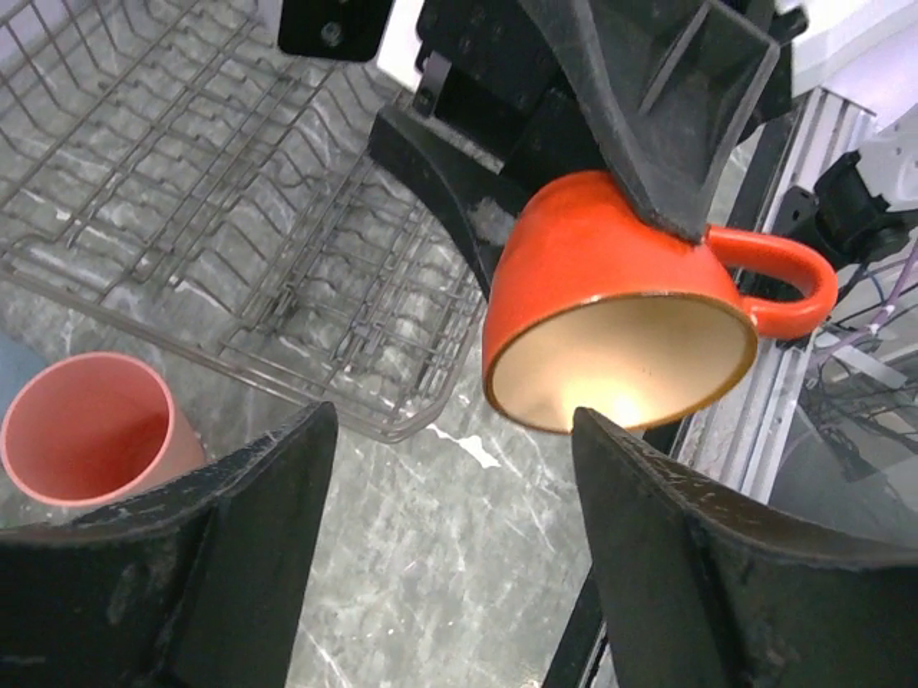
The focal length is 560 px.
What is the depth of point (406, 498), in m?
0.446
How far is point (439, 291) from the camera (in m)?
0.517
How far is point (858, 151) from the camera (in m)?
0.468
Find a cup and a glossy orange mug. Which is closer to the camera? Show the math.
Cup: at (93, 433), depth ≈ 37.4 cm
Glossy orange mug: at (620, 318), depth ≈ 13.7 cm
Depths: 13.7 < 37.4
Closer: glossy orange mug
